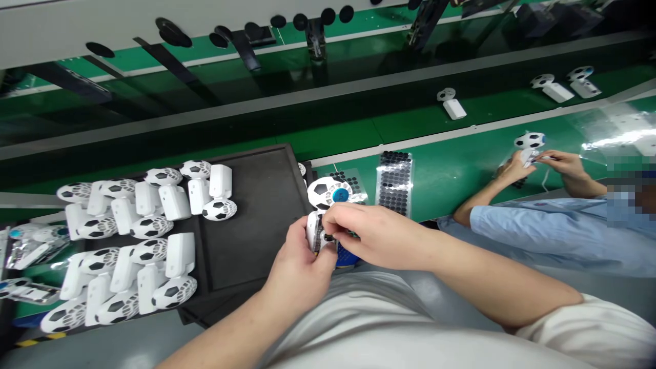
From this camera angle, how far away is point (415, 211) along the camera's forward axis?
0.548 m

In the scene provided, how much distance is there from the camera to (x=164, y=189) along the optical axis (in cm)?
37.3

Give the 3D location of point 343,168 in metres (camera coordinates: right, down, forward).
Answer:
(0.039, -0.068, 0.598)

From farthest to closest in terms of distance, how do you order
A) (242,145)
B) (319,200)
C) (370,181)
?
(242,145)
(370,181)
(319,200)

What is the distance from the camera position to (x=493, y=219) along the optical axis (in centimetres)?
42.4

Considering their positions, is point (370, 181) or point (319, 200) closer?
point (319, 200)

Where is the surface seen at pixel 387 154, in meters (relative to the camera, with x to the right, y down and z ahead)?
(0.210, -0.137, 0.611)

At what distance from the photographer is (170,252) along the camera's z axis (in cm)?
33.4

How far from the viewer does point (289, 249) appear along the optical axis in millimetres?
192

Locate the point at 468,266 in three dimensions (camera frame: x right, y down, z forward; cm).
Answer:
(13.1, 10.8, 15.3)

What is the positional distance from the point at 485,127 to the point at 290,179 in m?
0.828

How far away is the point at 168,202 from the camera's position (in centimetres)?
36.9

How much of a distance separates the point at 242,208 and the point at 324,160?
34.7cm

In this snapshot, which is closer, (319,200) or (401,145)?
(319,200)

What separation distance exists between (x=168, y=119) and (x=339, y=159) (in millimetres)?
854

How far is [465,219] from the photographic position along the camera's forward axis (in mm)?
504

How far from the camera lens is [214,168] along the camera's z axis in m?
0.388

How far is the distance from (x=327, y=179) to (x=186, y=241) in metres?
0.396

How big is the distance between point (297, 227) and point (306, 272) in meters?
0.069

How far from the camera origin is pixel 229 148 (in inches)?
25.74

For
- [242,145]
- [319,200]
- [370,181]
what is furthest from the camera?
[242,145]

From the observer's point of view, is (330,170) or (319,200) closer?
(319,200)

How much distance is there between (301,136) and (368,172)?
0.322 meters
